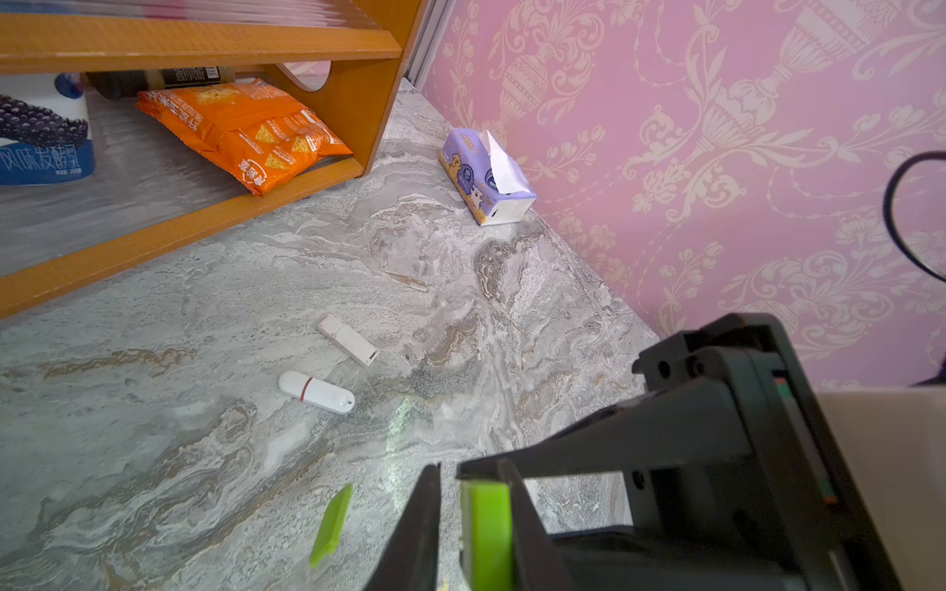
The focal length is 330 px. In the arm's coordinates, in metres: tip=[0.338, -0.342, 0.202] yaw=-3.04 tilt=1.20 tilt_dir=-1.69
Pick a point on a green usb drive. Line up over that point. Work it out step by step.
Green usb drive: pixel (485, 531)
Spot straight below the gripper: (338, 529)
Error right in the picture ≈ -0.008 m (measured parallel to the ground, though from here the point appears right of the landing spot)
Error up in the picture ≈ -0.013 m
Picture right, in the arm's axes = (cos(yaw), sin(yaw)) = (cos(-3.04), sin(-3.04)) = (-0.995, -0.101)
Picture up, in the arm's axes = (-sin(yaw), cos(yaw)) = (0.101, -0.995)
Move = error right × picture right + error up × picture up = -0.008 × (-0.995, -0.101) + (-0.013) × (0.101, -0.995) = (0.007, 0.014) m
Target = tip + move = (0.338, -0.342) + (0.007, 0.014) = (0.345, -0.328) m
Distance to move = √(0.007² + 0.014²) = 0.016 m
Lined up to begin with (within 0.02 m)? 0.016 < 0.02, so yes
